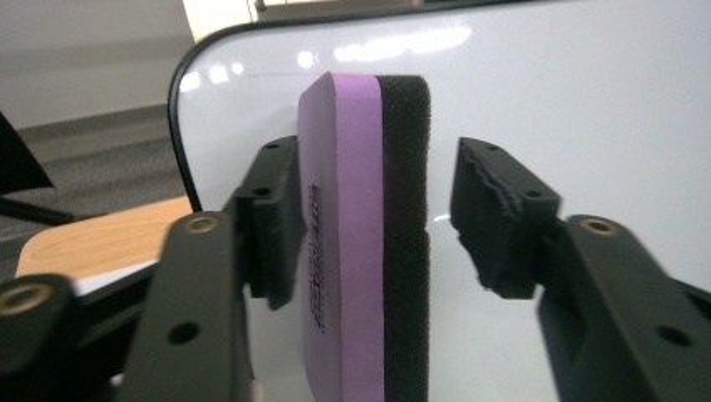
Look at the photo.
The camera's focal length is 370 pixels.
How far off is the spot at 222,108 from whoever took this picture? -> 0.135 m
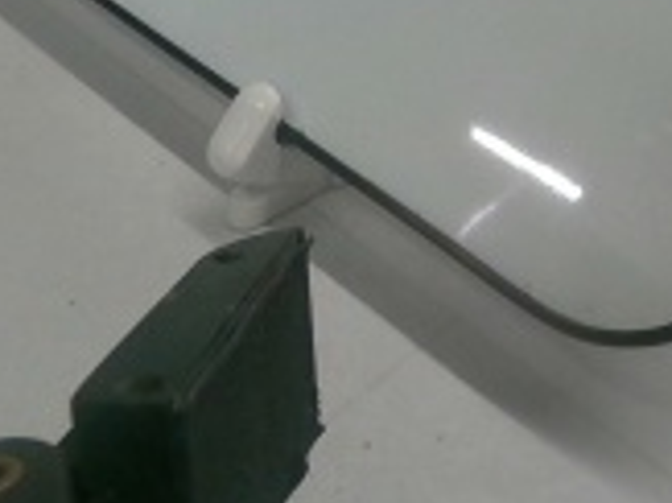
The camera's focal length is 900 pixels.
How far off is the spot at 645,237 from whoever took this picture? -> 0.158 m
